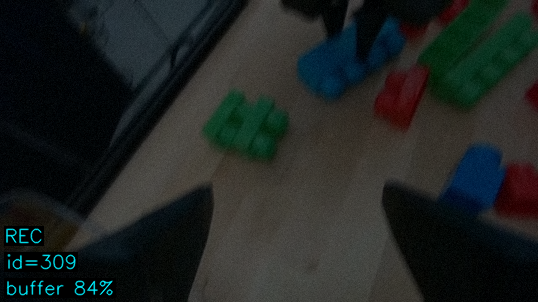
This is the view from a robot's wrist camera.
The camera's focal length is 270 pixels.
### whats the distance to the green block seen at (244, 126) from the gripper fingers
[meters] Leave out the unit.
0.19

